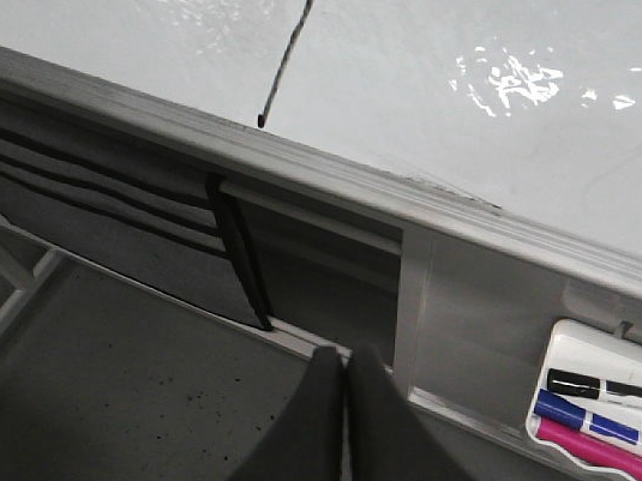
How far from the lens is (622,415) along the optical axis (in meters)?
0.38

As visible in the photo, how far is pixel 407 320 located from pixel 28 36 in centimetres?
33.6

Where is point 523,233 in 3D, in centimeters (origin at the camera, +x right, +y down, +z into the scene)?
(9.5, -0.3, 27.1)

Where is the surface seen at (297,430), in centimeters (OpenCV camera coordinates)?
(-0.3, 2.6, 8.3)

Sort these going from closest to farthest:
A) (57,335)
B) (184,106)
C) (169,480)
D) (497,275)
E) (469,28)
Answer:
(469,28), (184,106), (497,275), (169,480), (57,335)

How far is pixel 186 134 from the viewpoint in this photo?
325 millimetres

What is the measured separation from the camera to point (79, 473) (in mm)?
1072

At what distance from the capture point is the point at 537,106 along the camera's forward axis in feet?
0.84

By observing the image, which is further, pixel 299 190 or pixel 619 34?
pixel 299 190

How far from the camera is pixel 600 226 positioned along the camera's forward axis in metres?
0.26

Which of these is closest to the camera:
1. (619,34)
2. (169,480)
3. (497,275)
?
(619,34)

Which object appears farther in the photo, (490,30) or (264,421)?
(264,421)

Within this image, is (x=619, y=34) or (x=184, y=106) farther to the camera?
(x=184, y=106)

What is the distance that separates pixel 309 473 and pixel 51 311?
1298 mm

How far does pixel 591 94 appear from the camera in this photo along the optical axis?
0.25m

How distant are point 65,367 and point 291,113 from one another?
3.430ft

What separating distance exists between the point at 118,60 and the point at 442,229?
204 mm

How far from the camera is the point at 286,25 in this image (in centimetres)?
29.0

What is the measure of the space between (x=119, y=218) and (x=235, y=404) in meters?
0.62

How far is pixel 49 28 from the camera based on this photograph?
1.138 ft

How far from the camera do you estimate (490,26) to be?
254mm

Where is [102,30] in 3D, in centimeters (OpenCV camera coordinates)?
(-12.2, -11.7, 33.3)

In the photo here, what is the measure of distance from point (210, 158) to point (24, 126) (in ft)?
0.80
